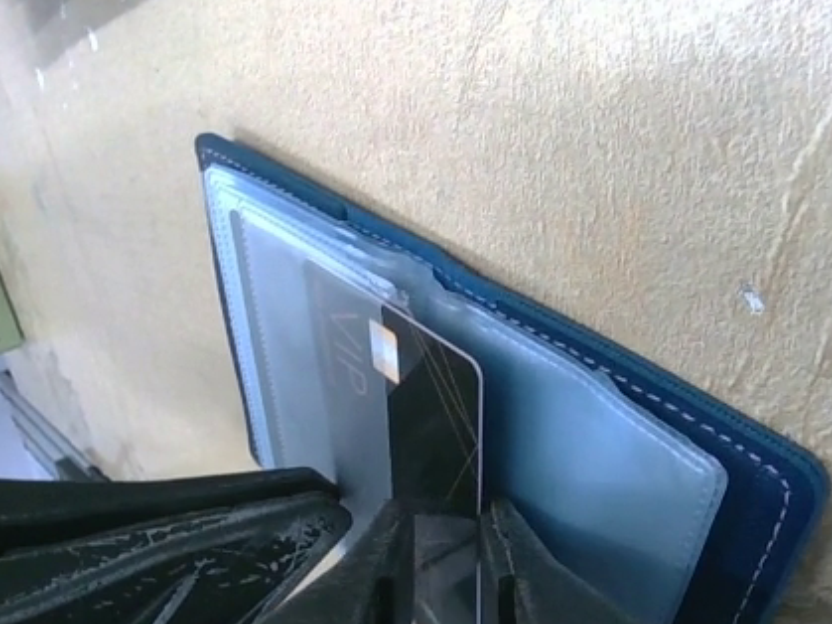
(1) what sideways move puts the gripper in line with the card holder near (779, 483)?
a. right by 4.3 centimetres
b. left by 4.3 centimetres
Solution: a. right by 4.3 centimetres
